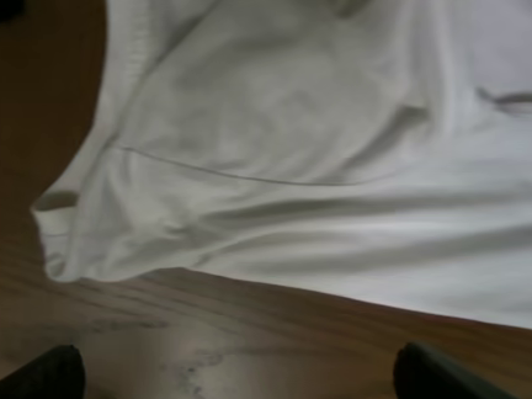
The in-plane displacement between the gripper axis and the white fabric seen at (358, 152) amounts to 2.7 inches right and 0.3 inches up.
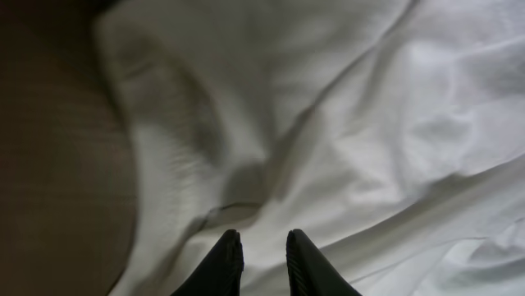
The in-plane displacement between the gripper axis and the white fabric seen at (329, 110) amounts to 1.2 inches right and 1.4 inches up.
